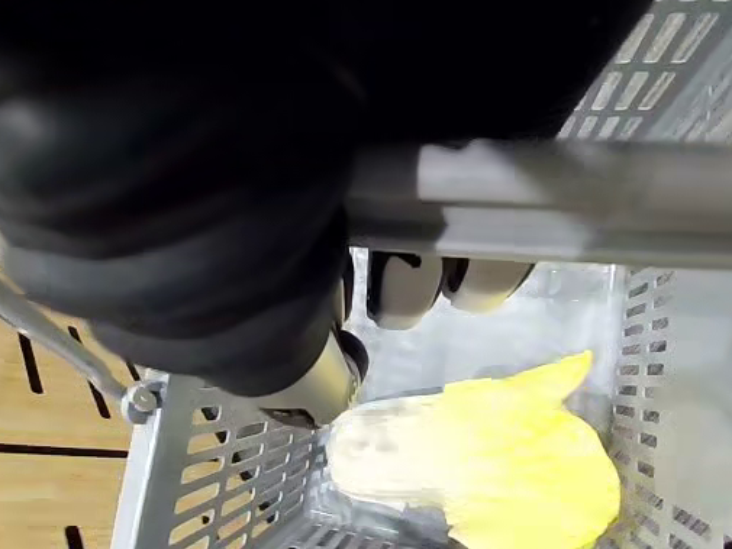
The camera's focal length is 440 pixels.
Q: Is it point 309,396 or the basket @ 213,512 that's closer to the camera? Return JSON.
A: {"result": "point 309,396"}
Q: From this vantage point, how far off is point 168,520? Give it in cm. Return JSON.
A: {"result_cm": 19.4}
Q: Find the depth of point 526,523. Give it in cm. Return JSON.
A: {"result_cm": 27.3}
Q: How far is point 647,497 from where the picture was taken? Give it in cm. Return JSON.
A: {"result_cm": 24.9}
